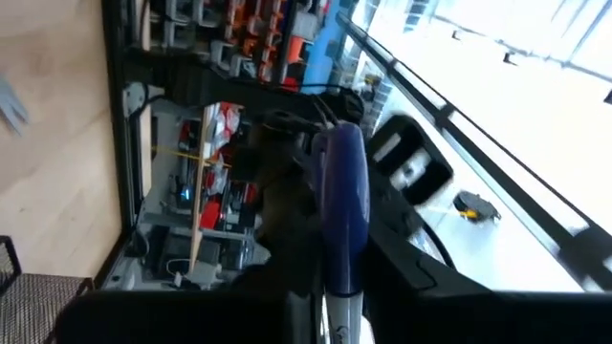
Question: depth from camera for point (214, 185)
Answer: 2.75 meters

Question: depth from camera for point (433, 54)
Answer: 3.60 meters

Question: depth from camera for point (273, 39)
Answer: 2.00 meters

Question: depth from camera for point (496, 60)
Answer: 2.79 meters

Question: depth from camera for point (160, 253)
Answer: 2.92 meters

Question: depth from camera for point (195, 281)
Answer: 3.21 meters

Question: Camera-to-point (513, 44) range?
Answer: 2.66 meters

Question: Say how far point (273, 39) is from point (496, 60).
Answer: 2.10 meters

